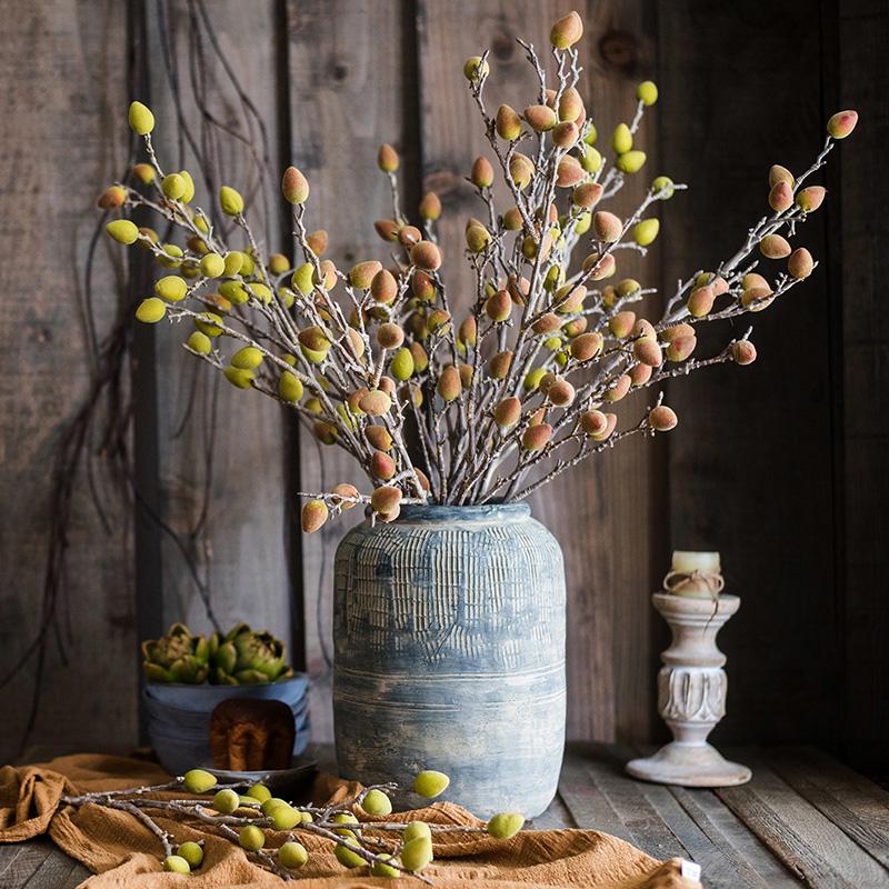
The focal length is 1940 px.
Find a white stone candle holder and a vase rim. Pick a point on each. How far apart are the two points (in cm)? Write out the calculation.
White stone candle holder: pixel (691, 697), depth ≈ 197.9 cm
Vase rim: pixel (465, 512), depth ≈ 182.1 cm
Gap in the image plane ≈ 30.3 cm
Depth gap = 197.9 - 182.1 = 15.8 cm
Distance = sqrt(gap in the image plane^2 + depth gap^2) = sqrt(30.3^2 + 15.8^2) = 34.2 cm
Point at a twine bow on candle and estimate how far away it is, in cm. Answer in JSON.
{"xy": [692, 579], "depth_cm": 198.9}
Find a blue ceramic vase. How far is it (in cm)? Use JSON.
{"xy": [451, 655], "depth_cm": 179.2}
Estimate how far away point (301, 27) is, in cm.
217.7
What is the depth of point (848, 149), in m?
2.062
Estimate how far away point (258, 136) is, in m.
2.193
